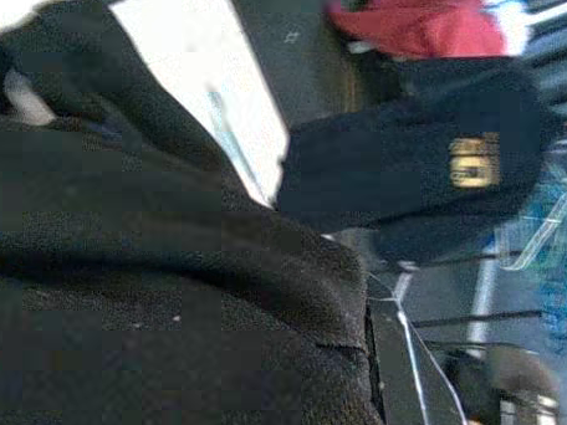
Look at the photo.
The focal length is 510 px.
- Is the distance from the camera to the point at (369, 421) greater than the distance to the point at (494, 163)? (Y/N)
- N
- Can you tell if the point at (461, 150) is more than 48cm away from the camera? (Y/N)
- Y
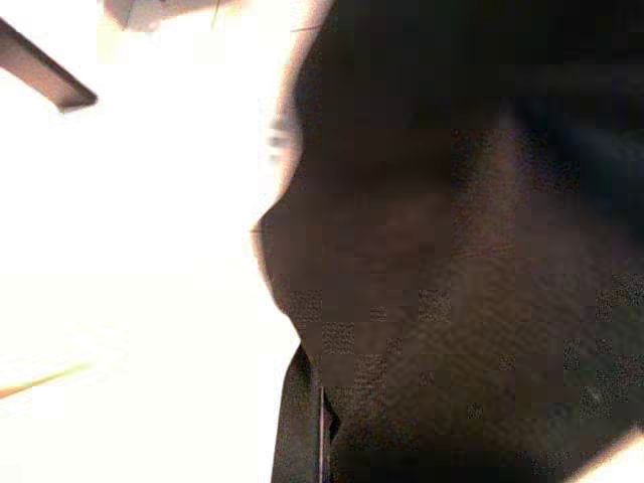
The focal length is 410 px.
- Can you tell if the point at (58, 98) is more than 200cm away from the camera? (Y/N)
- N
